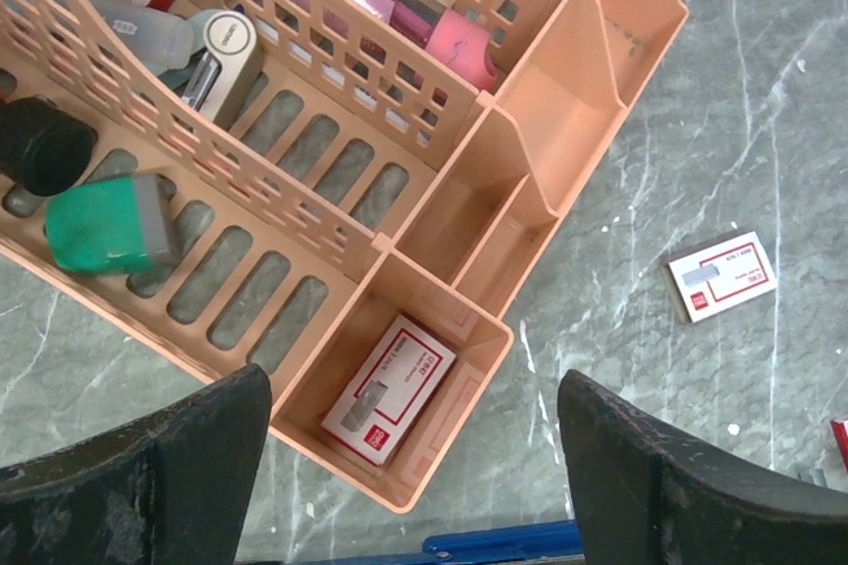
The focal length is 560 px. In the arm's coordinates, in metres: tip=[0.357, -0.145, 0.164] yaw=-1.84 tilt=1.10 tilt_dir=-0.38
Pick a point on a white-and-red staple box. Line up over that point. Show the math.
White-and-red staple box: pixel (390, 390)
Spot straight below the gripper: (366, 401)
Error right in the image ≈ 0.012 m
Error up in the image ≈ 0.006 m
Image right, in the arm's axes = (cos(yaw), sin(yaw)) = (cos(-1.84), sin(-1.84)) = (-0.266, -0.964)
Image up, in the arm's axes = (-sin(yaw), cos(yaw)) = (0.964, -0.266)
Move = error right · image right + error up · image up = 0.012 · (-0.266, -0.964) + 0.006 · (0.964, -0.266) = (0.003, -0.013) m
Target = tip + move = (0.357, -0.145) + (0.003, -0.013) = (0.360, -0.158) m
Length of the move = √(0.003² + (-0.013)²) = 0.013 m
Lined up already (within 0.02 m)? 0.013 < 0.02, so yes
